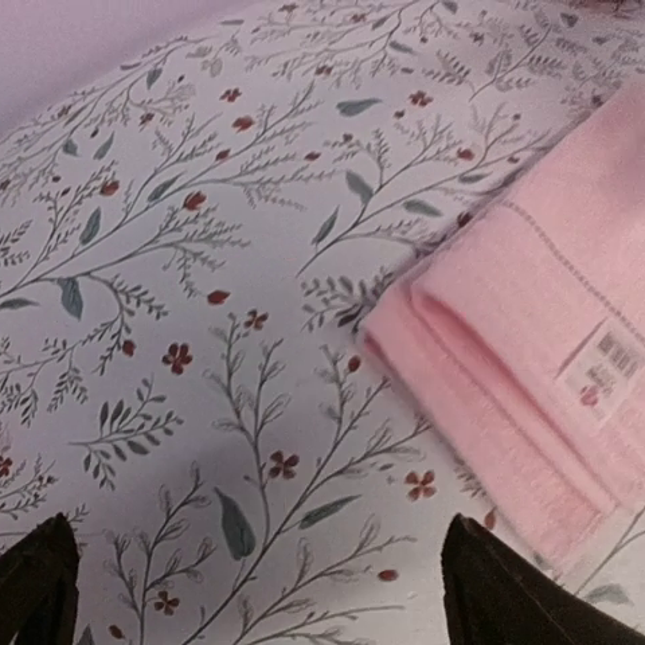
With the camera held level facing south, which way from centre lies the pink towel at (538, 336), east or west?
west
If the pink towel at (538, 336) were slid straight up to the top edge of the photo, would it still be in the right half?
yes
